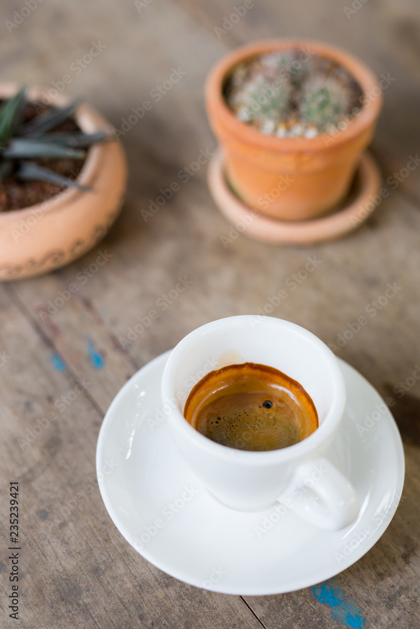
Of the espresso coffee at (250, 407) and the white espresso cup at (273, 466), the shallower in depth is the white espresso cup.
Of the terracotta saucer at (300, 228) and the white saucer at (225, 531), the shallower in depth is the white saucer.
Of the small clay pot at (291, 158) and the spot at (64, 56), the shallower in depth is the small clay pot at (291, 158).
